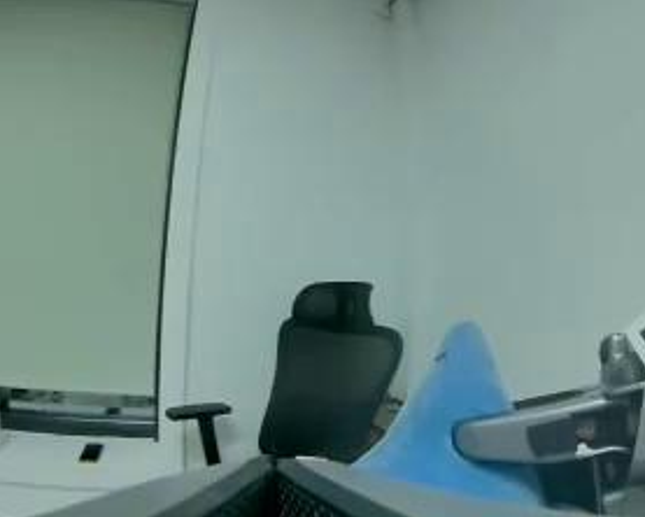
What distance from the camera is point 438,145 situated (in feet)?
4.873

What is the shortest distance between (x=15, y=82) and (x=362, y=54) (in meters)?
1.601

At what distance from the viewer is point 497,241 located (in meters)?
1.184

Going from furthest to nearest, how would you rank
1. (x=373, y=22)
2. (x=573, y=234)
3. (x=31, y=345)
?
(x=373, y=22), (x=31, y=345), (x=573, y=234)

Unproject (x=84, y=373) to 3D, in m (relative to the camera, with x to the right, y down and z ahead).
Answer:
(-0.937, 0.454, 1.156)

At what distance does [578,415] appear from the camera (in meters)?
0.174

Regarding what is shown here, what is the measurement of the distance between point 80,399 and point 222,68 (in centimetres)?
156.7

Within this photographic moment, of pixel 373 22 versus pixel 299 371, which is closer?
pixel 299 371

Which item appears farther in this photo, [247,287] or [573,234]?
[247,287]

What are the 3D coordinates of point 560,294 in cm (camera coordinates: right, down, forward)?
(69.2, 9.2, 95.0)

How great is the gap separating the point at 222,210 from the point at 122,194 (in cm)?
44.1

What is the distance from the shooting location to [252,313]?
129.4cm

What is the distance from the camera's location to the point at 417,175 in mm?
1558

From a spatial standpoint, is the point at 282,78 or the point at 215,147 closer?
the point at 215,147

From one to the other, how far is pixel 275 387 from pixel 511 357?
2.677 ft

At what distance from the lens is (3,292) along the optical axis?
104.4 cm

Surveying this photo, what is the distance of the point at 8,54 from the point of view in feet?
3.602

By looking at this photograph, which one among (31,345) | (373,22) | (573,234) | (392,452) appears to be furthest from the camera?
(373,22)

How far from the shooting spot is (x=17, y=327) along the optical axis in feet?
3.465

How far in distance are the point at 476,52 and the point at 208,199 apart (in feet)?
3.966

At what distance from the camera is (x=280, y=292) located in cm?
134.2

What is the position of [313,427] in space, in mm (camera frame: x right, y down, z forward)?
(-19, 555, 1084)

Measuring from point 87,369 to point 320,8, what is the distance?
196.9 cm
